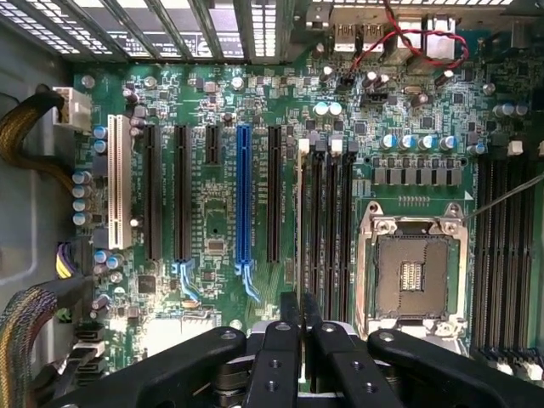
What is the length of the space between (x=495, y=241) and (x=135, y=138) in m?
0.252

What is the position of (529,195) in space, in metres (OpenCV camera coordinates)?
(0.175, -0.009, 0.225)

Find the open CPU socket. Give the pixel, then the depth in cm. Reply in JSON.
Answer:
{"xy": [412, 272], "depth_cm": 22.8}

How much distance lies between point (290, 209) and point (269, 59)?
3.87 inches

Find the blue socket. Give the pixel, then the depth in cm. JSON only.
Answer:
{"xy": [244, 195], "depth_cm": 22.1}

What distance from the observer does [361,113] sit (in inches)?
8.79

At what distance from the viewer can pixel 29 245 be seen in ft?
0.635

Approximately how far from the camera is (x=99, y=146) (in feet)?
0.703

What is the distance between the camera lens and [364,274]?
0.228 metres

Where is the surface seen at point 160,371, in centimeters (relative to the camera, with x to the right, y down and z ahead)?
(-2.8, 4.1, 8.3)

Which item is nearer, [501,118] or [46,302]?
[46,302]

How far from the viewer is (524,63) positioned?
0.224m

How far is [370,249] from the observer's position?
0.227m

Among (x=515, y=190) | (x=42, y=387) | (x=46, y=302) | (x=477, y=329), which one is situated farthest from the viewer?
(x=477, y=329)

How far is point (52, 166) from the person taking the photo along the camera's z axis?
204 mm

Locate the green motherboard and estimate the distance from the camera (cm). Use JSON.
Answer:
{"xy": [213, 230], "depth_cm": 22.6}

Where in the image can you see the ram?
[299, 223]

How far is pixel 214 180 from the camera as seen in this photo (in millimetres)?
225

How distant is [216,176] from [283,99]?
68mm

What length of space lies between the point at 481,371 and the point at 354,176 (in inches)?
6.13
